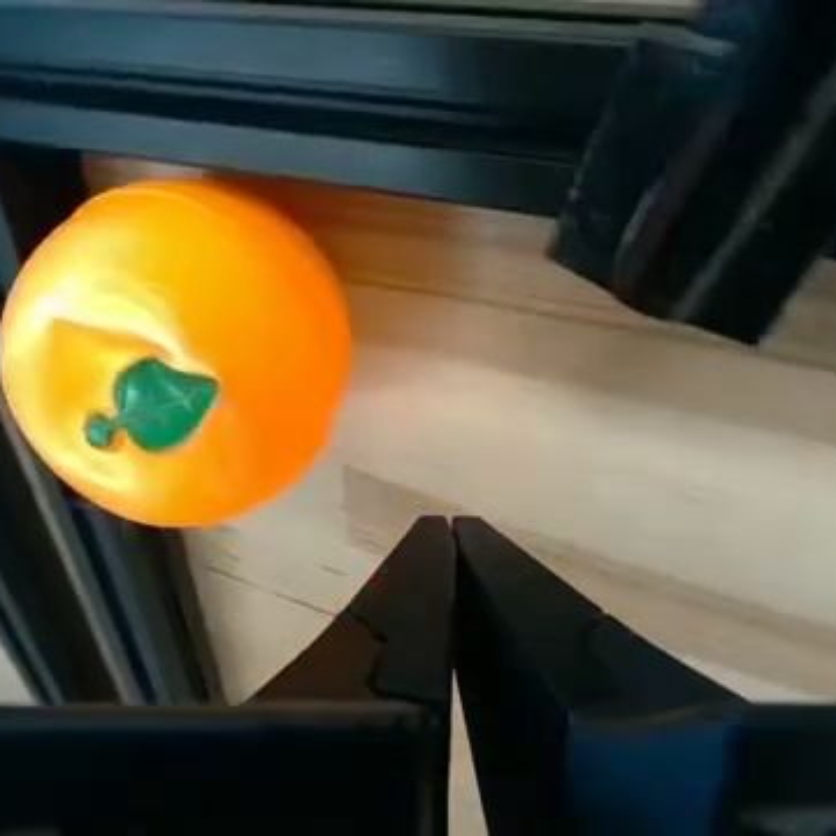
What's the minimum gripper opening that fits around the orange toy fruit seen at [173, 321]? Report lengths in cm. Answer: 4.7 cm
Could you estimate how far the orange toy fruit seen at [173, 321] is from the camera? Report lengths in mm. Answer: 92 mm
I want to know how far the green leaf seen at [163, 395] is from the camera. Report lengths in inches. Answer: 3.8 in
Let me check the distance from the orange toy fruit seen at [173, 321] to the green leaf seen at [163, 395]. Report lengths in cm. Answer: 1.0 cm
